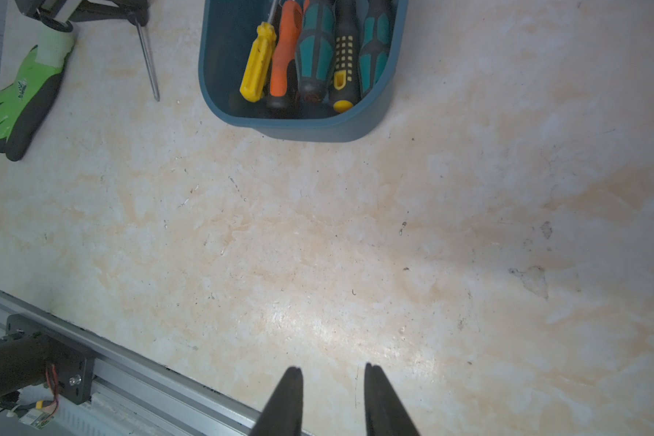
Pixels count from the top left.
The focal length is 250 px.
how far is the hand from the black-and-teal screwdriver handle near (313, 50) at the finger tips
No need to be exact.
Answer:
Around 8 inches, I'd say.
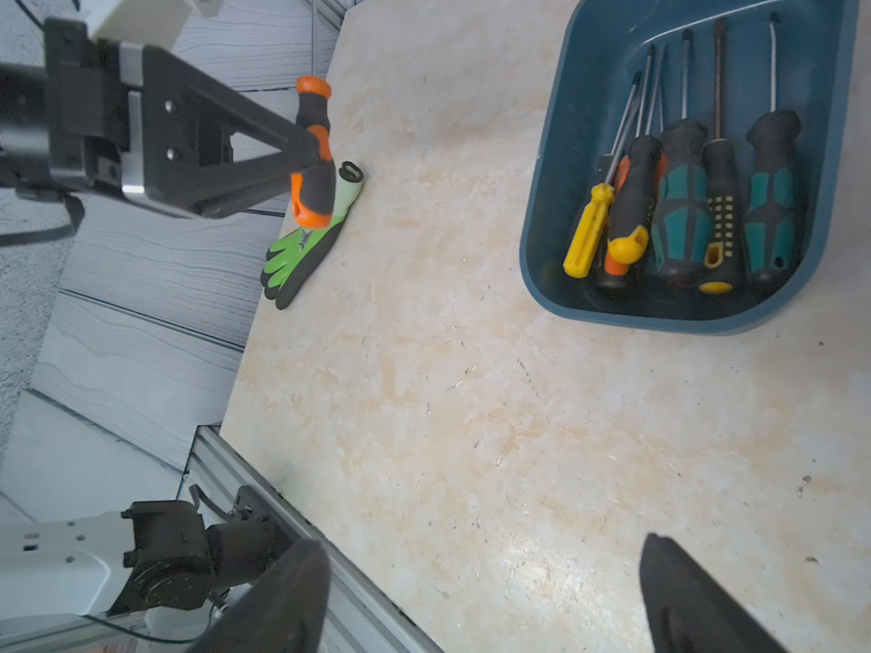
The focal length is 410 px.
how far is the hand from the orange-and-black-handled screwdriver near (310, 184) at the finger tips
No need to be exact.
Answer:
Around 8 inches, I'd say.
